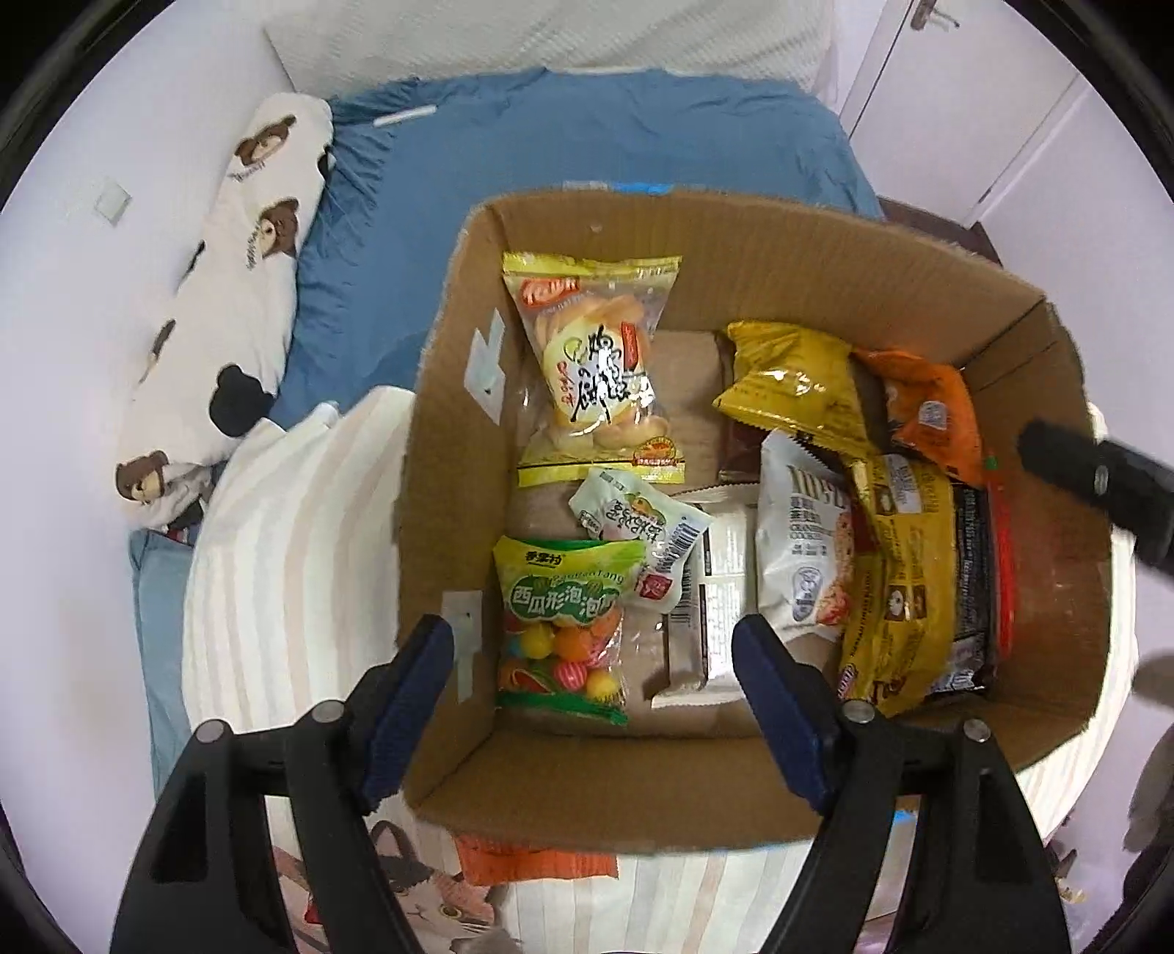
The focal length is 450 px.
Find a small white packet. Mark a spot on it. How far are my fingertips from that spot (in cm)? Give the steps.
Where the fingertips would meet: pixel (589, 614), depth ~ 13.1 cm
Small white packet: pixel (638, 531), depth ~ 19.9 cm
Ahead = object depth - fingertip depth = 19.9 - 13.1 = 6.8 cm
Right of the fingertips ~ 2.2 cm
Down from the fingertips ~ -2.0 cm
Straight-line distance = sqrt(ahead**2 + right**2 + down**2) = sqrt(6.8**2 + 2.2**2 + (-2.0)**2) = 7.4 cm
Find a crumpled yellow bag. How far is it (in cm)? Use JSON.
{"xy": [795, 386], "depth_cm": 19.7}
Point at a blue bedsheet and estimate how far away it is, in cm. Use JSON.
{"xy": [587, 139], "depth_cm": 72.0}
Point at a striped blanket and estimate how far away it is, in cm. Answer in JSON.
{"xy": [287, 573], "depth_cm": 21.7}
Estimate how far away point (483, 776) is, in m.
0.154
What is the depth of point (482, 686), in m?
0.195
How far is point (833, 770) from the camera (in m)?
0.060
